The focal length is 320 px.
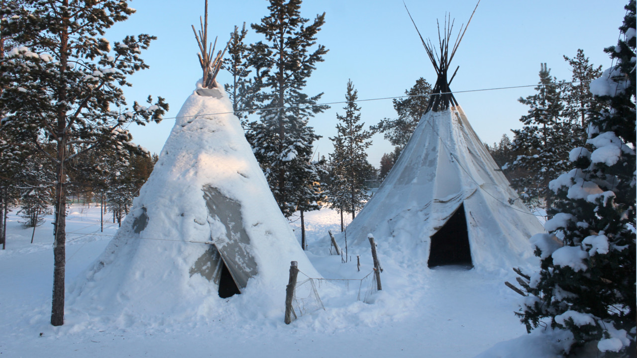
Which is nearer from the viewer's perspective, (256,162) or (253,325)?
(253,325)

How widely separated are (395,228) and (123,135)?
26.9 feet

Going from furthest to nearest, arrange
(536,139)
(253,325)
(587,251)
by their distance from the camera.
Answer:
(536,139) → (253,325) → (587,251)

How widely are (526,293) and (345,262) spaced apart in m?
4.60

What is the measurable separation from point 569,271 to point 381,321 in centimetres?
404

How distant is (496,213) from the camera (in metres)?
10.2

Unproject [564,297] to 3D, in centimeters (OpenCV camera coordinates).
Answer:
(244, 117, 318)

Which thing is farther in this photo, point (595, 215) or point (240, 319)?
point (240, 319)

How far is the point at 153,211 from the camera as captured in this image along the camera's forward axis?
736cm

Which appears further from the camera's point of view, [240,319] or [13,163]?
[13,163]

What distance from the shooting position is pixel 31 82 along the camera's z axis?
6648 mm

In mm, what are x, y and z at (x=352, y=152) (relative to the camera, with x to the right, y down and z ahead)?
(2623, -2040, 25016)

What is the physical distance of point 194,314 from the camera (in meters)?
6.29

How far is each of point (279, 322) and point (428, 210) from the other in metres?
6.31

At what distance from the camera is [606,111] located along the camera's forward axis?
327 centimetres

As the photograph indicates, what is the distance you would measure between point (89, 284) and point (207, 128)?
14.5 feet

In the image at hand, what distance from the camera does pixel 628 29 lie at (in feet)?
10.2

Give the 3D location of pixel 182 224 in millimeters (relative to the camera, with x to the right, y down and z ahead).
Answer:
(-3011, 1018, 7086)

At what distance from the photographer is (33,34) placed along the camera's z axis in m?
6.81

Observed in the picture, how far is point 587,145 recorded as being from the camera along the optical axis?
3420 mm

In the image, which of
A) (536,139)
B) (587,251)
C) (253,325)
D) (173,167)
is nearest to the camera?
(587,251)

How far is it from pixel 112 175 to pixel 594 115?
1029 cm

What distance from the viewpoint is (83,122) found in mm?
7281
